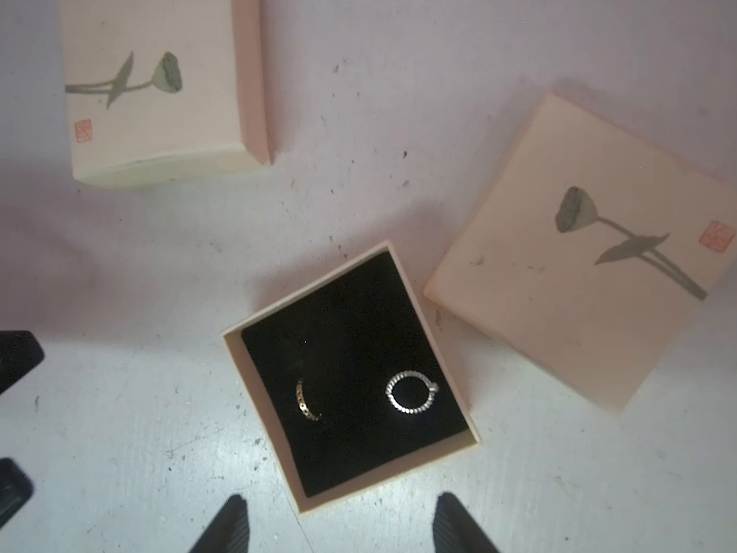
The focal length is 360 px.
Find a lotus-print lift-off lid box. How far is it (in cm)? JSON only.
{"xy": [588, 258], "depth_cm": 14.8}
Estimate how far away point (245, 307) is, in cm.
19.7
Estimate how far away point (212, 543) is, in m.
0.074
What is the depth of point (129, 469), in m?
0.215
